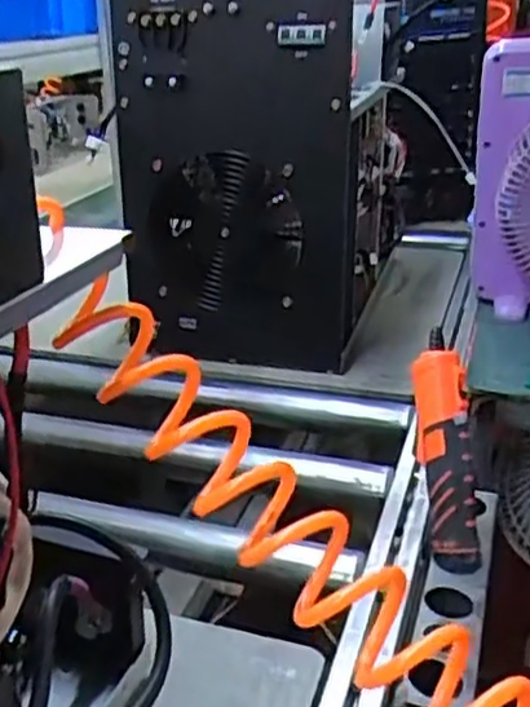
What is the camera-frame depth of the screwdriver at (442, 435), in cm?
77.3
